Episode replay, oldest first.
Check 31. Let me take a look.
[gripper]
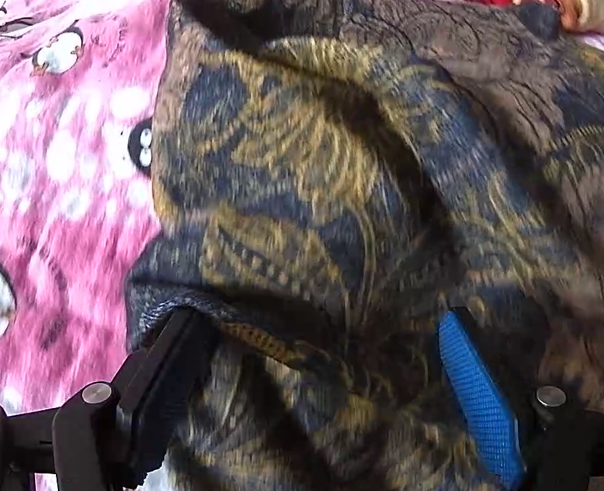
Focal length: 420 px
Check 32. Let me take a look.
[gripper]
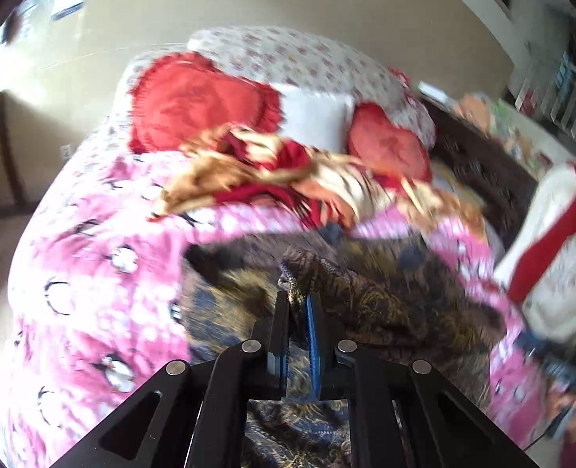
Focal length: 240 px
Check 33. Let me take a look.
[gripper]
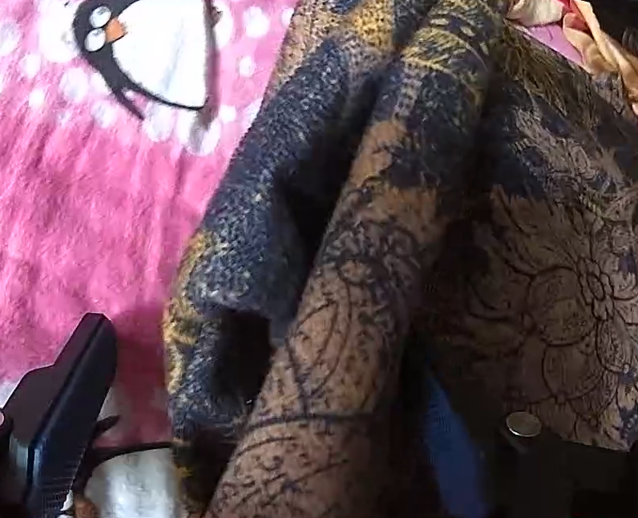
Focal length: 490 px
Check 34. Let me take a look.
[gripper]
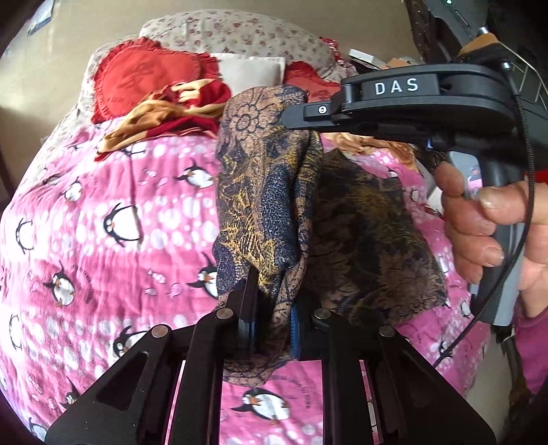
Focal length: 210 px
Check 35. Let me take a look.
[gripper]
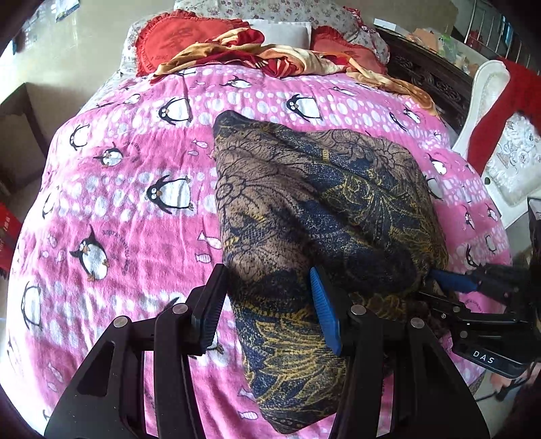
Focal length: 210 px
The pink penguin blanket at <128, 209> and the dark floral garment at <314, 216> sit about eighteen centimetres from each other.
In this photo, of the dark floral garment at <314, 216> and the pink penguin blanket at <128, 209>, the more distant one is the pink penguin blanket.
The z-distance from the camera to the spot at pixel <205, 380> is twelve centimetres.
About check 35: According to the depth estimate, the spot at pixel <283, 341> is ten centimetres from the camera.
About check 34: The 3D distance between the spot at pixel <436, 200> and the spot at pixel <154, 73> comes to one hundred one centimetres.
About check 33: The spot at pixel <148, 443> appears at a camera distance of nine centimetres.
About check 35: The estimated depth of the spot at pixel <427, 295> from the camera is thirteen centimetres.
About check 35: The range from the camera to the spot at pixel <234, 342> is fourteen centimetres.
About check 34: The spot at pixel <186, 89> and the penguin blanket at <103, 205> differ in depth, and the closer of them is the penguin blanket at <103, 205>.
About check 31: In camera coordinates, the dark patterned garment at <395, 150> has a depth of fourteen centimetres.
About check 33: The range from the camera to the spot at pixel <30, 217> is eight centimetres.
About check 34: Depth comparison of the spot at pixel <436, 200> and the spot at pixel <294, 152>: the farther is the spot at pixel <436, 200>.
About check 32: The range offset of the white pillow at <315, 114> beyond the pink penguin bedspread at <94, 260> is forty-five centimetres.
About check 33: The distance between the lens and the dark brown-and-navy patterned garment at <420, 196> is eight centimetres.
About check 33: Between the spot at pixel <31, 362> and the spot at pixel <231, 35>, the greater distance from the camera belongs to the spot at pixel <231, 35>.
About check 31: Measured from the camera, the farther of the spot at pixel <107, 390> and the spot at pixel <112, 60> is the spot at pixel <112, 60>.
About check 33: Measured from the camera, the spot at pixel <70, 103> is ten centimetres away.
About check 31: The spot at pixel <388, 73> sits fourteen centimetres from the camera.
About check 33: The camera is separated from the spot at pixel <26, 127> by nine centimetres.
